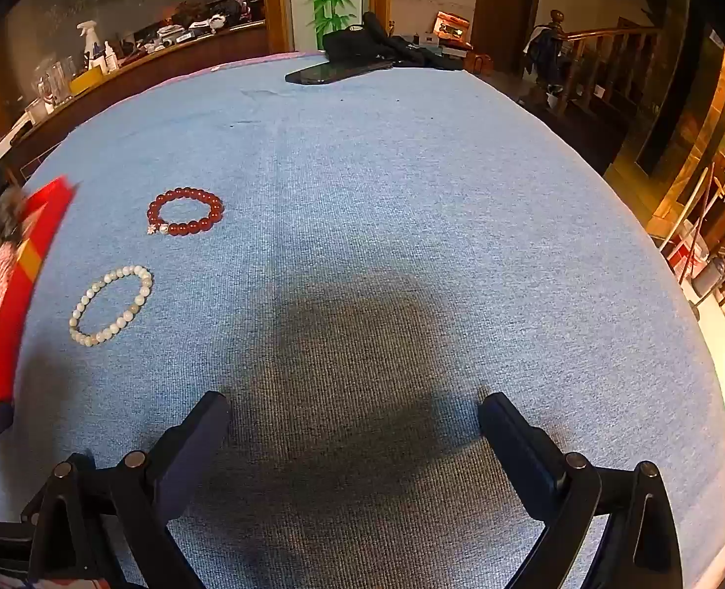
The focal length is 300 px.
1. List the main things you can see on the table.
Two beaded bracelets, a dark flat device, a black bundle, part of a red box
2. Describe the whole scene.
A black two-fingered gripper reaches over a table covered in blue cloth, casting a shadow on it. A red bracelet and a pale one lie on the left near a red-edged object, and dark items sit at the far end. Behind the table are a cluttered counter on the left and a wooden railing on the right.
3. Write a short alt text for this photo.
Robot gripper over a blue cloth with two beaded bracelets
4. For the spot at pixel (x=217, y=155) and the phone near (x=333, y=70), whose distance to the camera is larger?
the phone near (x=333, y=70)
